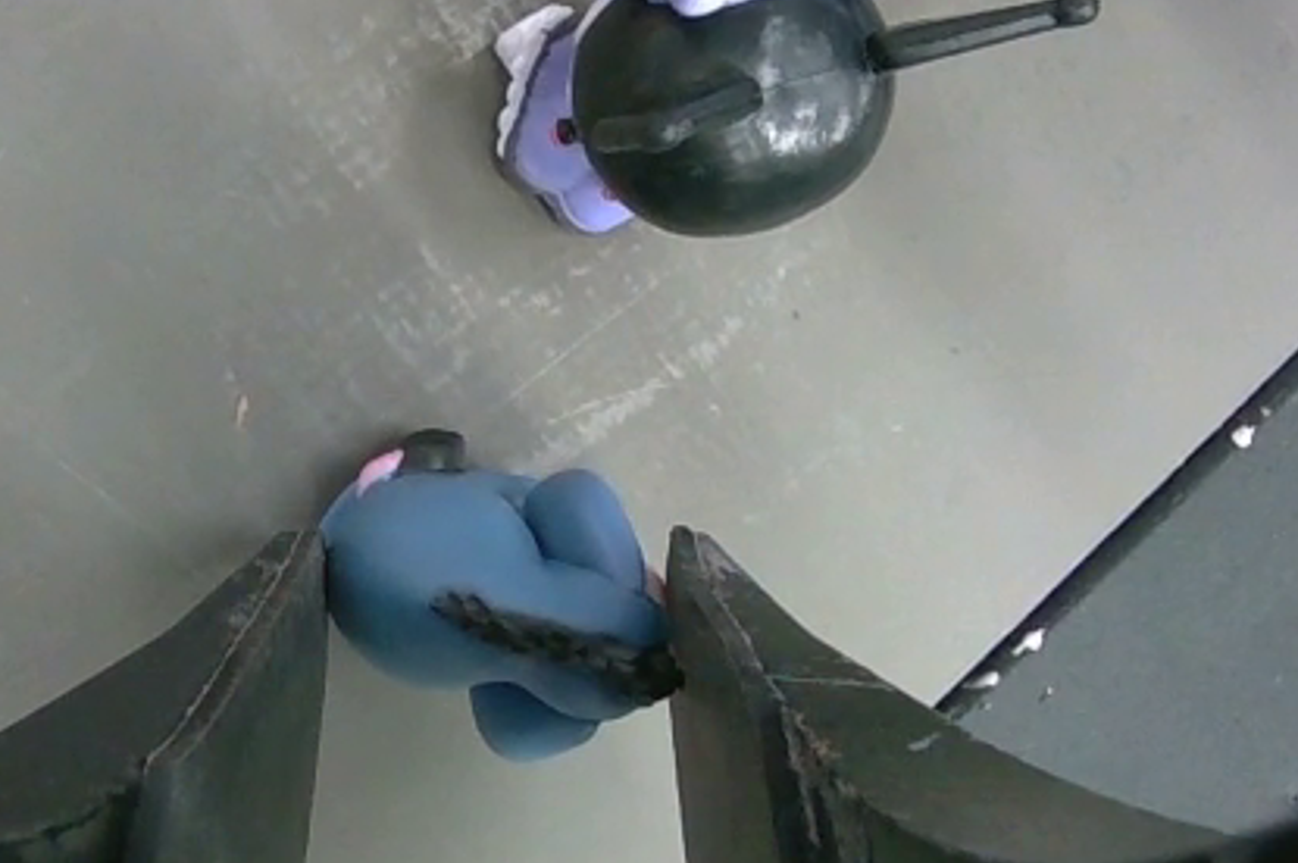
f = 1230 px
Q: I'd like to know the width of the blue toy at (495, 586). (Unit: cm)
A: 3.3 cm
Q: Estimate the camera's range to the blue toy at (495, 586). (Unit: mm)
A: 131 mm
